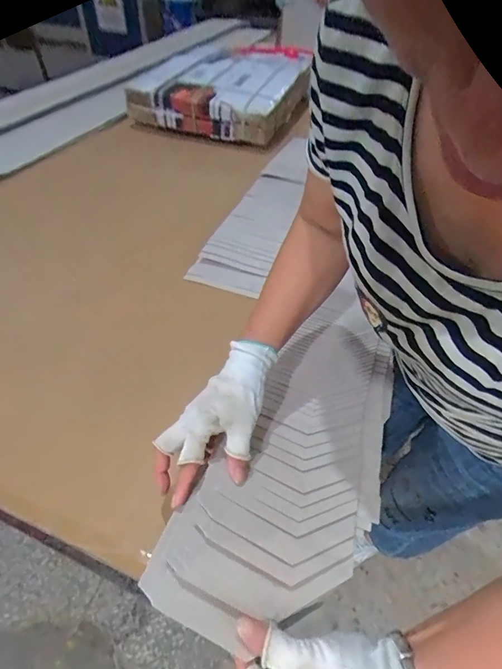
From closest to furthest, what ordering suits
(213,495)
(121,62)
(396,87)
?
(396,87) → (213,495) → (121,62)

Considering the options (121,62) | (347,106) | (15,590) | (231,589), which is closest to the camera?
(347,106)

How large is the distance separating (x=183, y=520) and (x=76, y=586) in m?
0.837

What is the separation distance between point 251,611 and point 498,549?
1.013 metres

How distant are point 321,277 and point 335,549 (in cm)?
28.4

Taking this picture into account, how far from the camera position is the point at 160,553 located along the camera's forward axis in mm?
338

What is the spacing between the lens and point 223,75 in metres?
1.127

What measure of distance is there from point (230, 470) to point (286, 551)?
0.091 m

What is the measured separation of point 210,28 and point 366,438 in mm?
2499

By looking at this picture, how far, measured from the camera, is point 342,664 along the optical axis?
0.302 m

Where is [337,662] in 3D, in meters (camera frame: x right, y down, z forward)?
(0.066, 0.253, 0.302)

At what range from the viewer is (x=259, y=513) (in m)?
0.384

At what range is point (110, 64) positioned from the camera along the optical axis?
1782 millimetres

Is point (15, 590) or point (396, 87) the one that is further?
point (15, 590)

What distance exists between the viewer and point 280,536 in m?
0.377

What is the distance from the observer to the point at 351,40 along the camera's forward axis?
0.824 ft

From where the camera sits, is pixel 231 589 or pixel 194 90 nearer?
pixel 231 589

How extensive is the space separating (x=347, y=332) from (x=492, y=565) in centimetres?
88.7

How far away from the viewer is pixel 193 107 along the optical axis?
41.57 inches

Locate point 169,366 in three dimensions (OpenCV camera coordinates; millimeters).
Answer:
(-149, 59, 716)

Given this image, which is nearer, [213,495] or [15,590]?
[213,495]

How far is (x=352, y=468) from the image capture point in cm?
45.5

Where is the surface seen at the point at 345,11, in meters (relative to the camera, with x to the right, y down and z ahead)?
(0.059, -0.201, 0.244)
